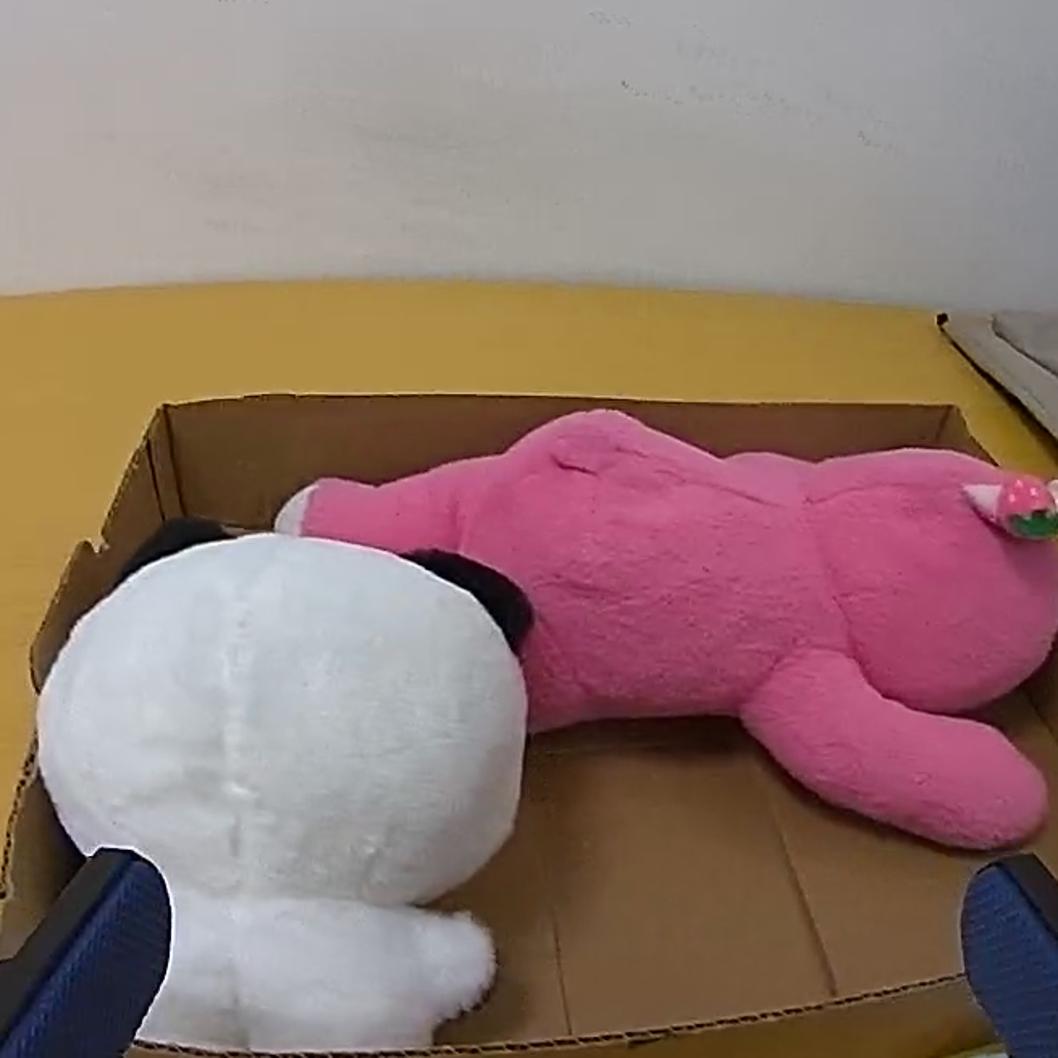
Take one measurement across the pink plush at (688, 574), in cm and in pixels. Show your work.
Real size ~ 32.8 cm
Opposite edges: (357, 483), (1034, 671)
Apparent size = sqrt((1034 - 357)**2 + (671 - 483)**2) = 703 px
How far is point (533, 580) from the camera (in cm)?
38.8
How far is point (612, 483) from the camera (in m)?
0.403
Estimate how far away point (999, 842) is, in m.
0.386
